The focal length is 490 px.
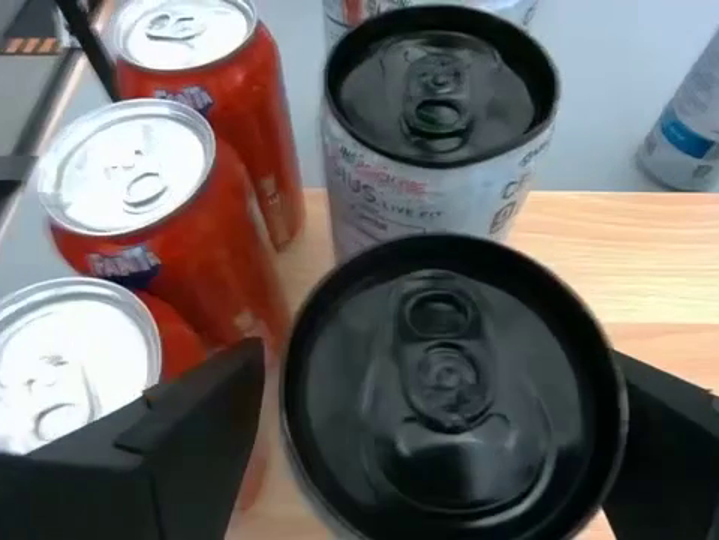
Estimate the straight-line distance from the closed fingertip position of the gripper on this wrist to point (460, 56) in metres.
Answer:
0.07

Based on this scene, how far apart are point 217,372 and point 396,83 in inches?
3.13

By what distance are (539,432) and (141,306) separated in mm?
99

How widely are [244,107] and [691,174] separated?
0.31m

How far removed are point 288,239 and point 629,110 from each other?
0.980 feet

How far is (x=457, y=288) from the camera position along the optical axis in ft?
0.30

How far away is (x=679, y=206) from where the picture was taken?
0.29 meters

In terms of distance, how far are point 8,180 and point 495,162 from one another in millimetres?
384

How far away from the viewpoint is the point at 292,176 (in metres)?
0.24

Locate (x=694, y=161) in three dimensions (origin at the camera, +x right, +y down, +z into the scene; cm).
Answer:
(22.3, -7.2, 32.2)

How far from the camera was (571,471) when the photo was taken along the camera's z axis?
0.08 m

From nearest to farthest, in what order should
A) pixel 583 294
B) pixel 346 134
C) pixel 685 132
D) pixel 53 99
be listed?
pixel 346 134, pixel 583 294, pixel 685 132, pixel 53 99

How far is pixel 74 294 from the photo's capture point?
4.97 inches

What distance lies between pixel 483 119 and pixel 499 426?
0.07 meters

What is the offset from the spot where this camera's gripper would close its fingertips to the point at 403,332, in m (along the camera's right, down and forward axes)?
(-0.001, -0.008, -0.021)

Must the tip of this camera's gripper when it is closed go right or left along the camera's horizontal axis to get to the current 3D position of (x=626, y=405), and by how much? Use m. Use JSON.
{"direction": "right", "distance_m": 0.034}

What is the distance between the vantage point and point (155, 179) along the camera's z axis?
0.472 feet

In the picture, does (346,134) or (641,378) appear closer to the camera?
(641,378)

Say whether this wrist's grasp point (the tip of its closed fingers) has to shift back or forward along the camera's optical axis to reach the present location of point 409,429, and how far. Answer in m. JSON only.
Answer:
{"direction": "back", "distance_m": 0.027}

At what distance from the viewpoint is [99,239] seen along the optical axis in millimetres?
135

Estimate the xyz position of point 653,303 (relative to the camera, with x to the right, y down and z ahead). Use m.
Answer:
(0.157, 0.018, 0.257)

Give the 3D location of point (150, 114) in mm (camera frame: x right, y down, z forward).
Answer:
(-69, -51, 157)

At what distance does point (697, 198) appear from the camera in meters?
0.29

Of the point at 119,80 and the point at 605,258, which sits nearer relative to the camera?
the point at 119,80

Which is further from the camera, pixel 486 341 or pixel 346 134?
pixel 346 134

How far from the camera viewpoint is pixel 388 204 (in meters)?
0.11

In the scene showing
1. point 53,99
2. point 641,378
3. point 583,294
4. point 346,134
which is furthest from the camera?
point 53,99
